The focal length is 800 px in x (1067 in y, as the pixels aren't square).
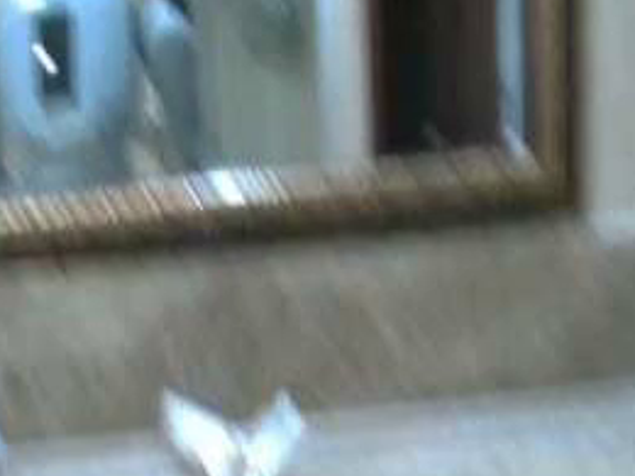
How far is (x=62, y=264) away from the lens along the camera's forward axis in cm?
72.5

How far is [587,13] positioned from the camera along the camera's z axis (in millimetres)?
810

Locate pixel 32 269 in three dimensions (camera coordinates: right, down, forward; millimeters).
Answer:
(-263, 22, 711)

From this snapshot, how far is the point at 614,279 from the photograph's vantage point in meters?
0.808

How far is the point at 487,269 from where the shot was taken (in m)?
0.785

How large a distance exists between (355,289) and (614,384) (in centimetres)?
25.7

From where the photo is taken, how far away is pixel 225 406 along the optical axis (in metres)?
0.742

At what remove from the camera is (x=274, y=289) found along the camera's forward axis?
750 millimetres

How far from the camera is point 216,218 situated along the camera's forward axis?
715 mm

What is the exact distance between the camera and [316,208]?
2.490 feet

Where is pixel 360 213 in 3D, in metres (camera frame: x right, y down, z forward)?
(0.037, -0.015, 0.768)

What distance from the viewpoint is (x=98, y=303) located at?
723mm

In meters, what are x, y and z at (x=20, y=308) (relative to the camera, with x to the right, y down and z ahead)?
(-0.275, 0.049, 0.711)
